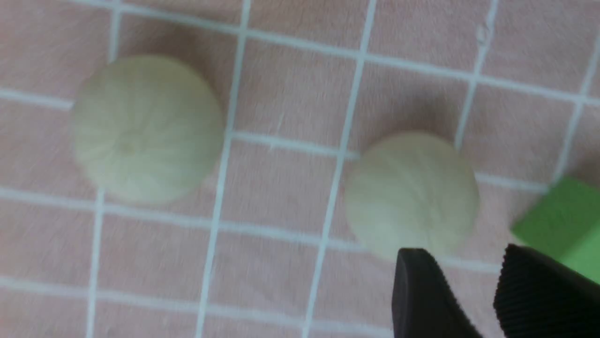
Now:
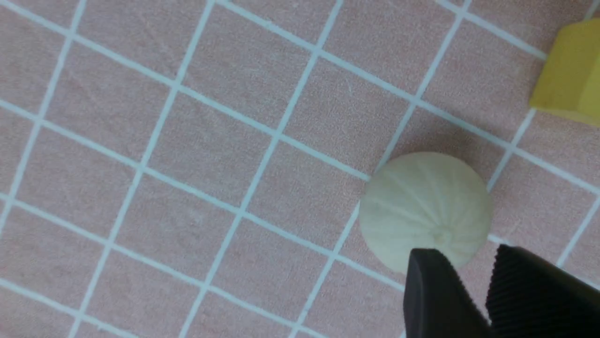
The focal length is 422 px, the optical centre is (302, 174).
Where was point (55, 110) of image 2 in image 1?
out of view
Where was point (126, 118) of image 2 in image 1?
out of view
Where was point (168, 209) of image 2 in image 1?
out of view
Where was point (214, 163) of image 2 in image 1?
out of view
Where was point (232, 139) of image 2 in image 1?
out of view
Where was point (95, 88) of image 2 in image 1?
out of view
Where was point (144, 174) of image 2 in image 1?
out of view
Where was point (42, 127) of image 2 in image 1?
out of view
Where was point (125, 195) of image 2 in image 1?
out of view
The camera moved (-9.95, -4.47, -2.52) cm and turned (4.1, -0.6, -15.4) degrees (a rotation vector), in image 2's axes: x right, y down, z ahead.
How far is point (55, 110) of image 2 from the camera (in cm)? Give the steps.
Match in image 1: out of view, so can't triangulate
Estimated depth ≈ 19.0 cm
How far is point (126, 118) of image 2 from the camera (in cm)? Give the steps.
Match in image 1: out of view, so can't triangulate
Estimated depth ≈ 19.1 cm
